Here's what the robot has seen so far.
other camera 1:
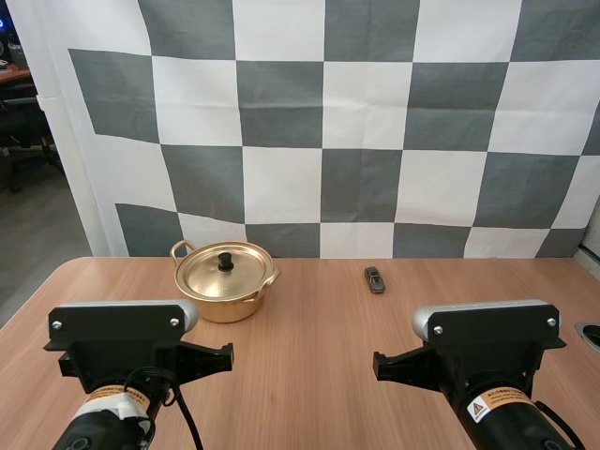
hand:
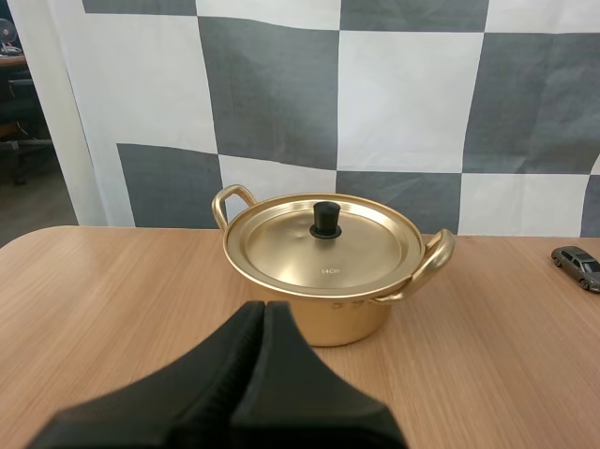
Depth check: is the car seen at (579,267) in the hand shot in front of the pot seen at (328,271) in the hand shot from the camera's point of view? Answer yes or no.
No.
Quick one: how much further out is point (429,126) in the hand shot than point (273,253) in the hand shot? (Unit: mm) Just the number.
132
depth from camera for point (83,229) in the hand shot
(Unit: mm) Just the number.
473
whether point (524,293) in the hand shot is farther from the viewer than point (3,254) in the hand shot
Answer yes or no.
No.
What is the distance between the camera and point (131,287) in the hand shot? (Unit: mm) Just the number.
370
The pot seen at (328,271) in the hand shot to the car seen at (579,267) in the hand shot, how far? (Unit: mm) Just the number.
284
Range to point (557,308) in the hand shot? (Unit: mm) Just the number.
345
